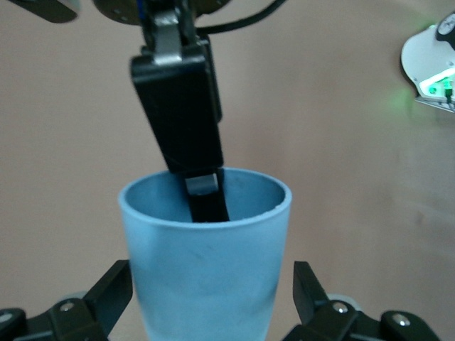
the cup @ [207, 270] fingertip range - 5 cm
